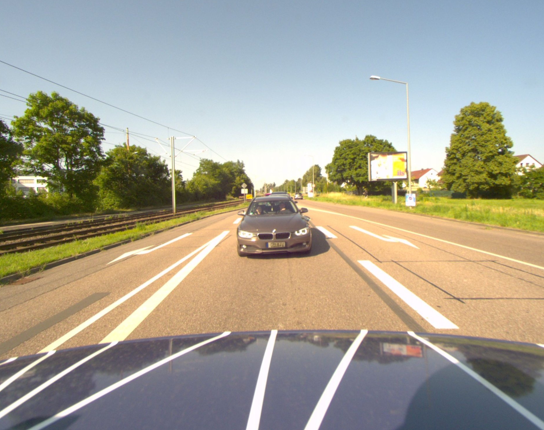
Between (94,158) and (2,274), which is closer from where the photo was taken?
(2,274)

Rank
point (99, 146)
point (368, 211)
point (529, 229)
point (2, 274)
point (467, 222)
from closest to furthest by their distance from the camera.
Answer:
1. point (2, 274)
2. point (529, 229)
3. point (467, 222)
4. point (368, 211)
5. point (99, 146)

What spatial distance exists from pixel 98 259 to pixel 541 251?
491 inches

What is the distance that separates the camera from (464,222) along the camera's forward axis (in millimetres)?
12824

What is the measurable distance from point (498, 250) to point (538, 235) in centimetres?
347

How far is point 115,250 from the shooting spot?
9.12 metres

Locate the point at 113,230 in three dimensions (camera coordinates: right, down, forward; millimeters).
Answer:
(-9055, 820, 15432)

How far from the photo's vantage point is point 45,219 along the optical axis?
22.3m

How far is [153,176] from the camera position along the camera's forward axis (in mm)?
41129

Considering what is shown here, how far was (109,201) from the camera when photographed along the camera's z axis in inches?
1300

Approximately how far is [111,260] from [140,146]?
34687 millimetres

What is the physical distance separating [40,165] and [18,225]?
7.69 meters

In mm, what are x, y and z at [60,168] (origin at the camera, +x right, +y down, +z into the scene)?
(-20582, -4580, 25877)

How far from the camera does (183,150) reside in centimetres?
2483

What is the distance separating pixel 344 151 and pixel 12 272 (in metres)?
63.0

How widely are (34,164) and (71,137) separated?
5.14 metres

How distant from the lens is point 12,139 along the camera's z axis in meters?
20.4

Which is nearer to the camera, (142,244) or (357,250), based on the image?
(357,250)

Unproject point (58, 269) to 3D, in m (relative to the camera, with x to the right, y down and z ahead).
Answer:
(-5.39, 1.35, 6.91)

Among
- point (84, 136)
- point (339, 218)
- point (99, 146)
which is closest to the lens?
point (339, 218)

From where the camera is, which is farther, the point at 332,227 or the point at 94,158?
the point at 94,158

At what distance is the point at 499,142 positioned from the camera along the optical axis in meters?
36.6

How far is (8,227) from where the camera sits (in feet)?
63.7
